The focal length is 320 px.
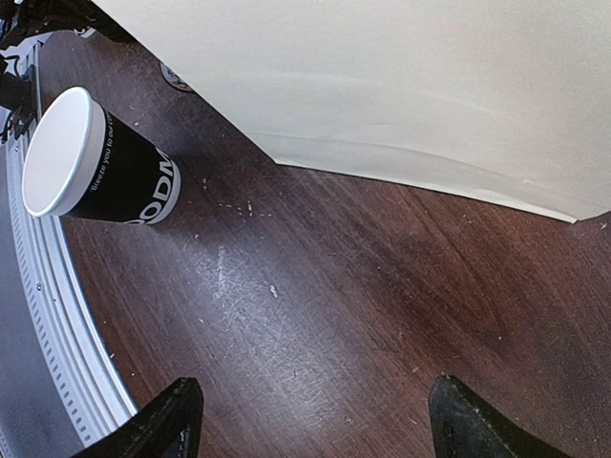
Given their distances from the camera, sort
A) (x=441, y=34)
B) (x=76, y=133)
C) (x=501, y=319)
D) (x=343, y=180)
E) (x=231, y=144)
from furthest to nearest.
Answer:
(x=231, y=144), (x=343, y=180), (x=501, y=319), (x=76, y=133), (x=441, y=34)

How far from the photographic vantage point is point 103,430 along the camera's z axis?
9.42 inches

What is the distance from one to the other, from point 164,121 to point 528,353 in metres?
0.34

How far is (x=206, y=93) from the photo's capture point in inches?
5.34

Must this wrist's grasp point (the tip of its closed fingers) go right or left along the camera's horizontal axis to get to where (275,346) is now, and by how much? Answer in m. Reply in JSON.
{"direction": "left", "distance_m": 0.025}

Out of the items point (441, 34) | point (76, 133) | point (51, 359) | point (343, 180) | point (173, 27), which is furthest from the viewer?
point (51, 359)

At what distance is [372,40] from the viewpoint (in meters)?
0.08

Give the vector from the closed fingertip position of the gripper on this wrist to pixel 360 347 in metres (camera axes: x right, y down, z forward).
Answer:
(0.030, 0.021, 0.100)

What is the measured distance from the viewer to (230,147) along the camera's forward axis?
0.801ft

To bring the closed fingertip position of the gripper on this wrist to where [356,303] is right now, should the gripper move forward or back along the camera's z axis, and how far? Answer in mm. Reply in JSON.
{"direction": "forward", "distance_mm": 105}

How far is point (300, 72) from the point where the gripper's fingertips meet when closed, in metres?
0.11

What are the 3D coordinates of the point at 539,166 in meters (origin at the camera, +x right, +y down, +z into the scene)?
(0.098, -0.025, 0.112)

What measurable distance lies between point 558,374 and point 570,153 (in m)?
0.15

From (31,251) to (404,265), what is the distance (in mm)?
442

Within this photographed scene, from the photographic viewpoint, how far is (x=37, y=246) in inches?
12.28

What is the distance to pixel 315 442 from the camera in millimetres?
188

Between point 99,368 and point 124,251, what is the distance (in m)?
0.12

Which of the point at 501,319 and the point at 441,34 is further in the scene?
the point at 501,319

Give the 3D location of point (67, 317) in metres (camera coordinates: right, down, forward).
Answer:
(-0.266, 0.100, 0.276)

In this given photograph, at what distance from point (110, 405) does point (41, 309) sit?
0.16 metres

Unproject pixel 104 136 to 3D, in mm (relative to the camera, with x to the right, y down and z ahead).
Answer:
(-123, -53, 162)

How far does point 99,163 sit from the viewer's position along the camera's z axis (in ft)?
0.53

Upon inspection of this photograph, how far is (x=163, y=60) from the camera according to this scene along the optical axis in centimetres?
11.0

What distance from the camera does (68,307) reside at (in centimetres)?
27.7

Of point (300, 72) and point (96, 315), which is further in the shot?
point (96, 315)

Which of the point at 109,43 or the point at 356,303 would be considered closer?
the point at 356,303

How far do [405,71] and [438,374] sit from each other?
171 millimetres
